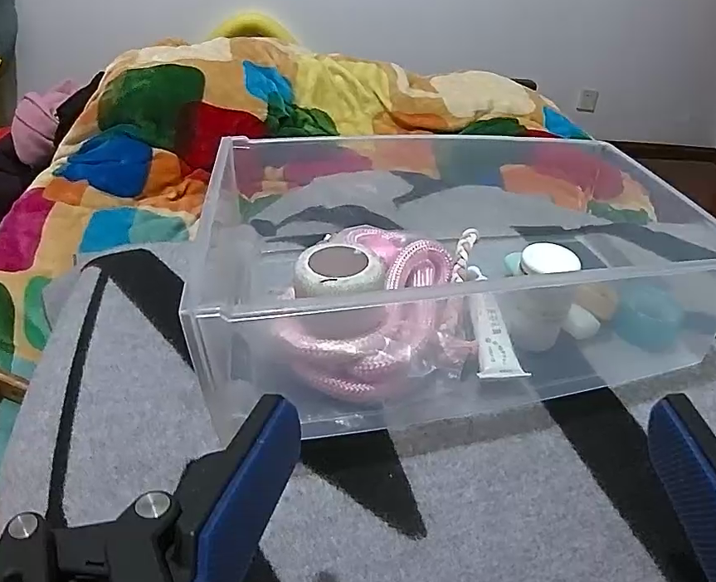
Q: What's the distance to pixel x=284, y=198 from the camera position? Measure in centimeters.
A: 30.3 cm
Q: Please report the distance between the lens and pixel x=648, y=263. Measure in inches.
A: 11.1 in
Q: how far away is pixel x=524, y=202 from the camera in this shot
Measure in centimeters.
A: 33.2 cm
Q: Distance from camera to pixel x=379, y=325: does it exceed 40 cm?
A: nope
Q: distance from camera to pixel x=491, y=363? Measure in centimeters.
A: 19.4 cm
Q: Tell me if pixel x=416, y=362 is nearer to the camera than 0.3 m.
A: yep
